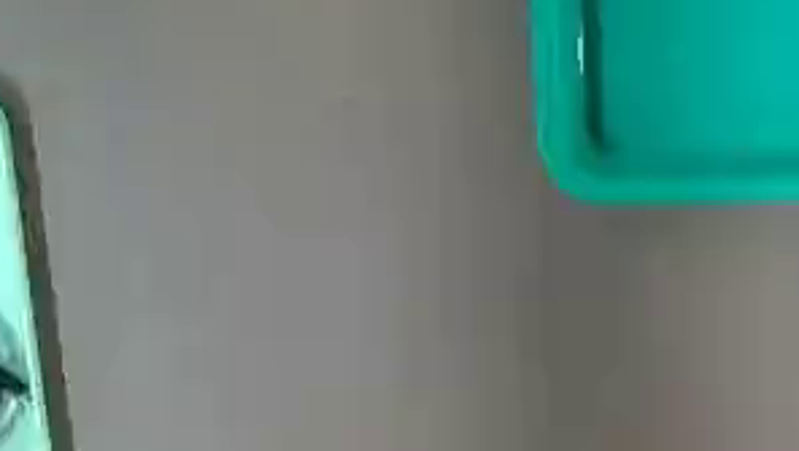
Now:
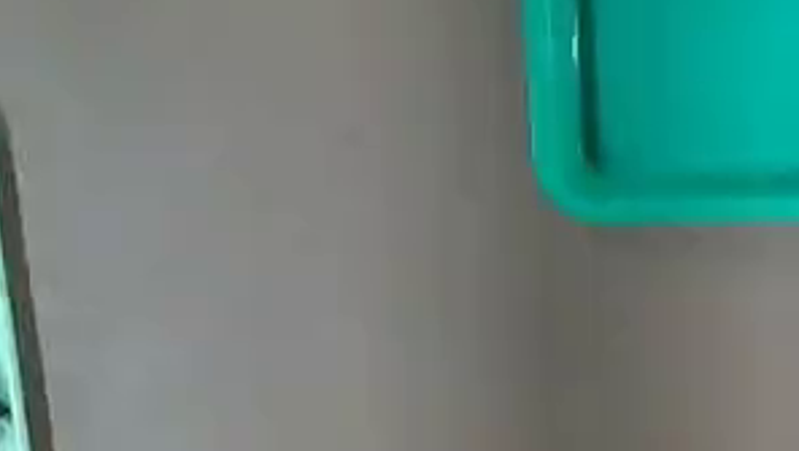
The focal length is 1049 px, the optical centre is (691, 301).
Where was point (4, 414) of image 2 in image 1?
[23, 391]
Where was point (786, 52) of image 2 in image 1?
[785, 38]
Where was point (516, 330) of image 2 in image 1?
[522, 310]
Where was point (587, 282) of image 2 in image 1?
[590, 262]
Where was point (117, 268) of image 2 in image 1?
[133, 248]
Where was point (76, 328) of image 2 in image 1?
[92, 307]
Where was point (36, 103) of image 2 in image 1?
[56, 87]
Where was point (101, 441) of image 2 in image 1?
[115, 418]
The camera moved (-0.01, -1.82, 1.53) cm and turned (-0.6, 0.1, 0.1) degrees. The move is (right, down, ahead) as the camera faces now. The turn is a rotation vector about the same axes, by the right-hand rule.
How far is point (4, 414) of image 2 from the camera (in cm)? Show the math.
Match in image 1: (23, 391)
Lens distortion: too large to triangulate
Depth: about 62.9 cm
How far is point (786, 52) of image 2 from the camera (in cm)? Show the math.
Match in image 1: (785, 38)
Lens distortion: small
Without the rotation = (785, 38) rotated by (0.6, -0.1, -0.1) degrees = (783, 26)
Parallax in y = 26 - 52 = -26 px
Pixels from centre = 26 - 301 = -275 px
Depth = (focal length * move down - pixels from centre * move ahead) / parallax = (1049 * (-1.82) - (-275) * 1.53) / (-26) = (-1909.18 - (-420.75)) / (-26) = -1488.43 / (-26) = 57.2 cm
